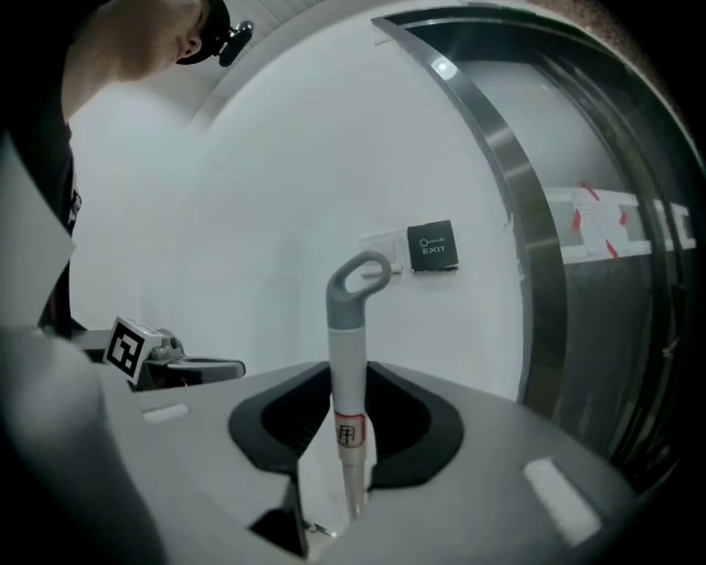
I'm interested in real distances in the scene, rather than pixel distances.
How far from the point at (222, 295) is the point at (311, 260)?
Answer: 50 centimeters
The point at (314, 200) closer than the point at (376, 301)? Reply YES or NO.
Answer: NO
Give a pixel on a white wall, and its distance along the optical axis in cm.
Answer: (222, 200), 67 centimeters
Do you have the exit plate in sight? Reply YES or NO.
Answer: YES
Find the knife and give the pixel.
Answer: Not in the image
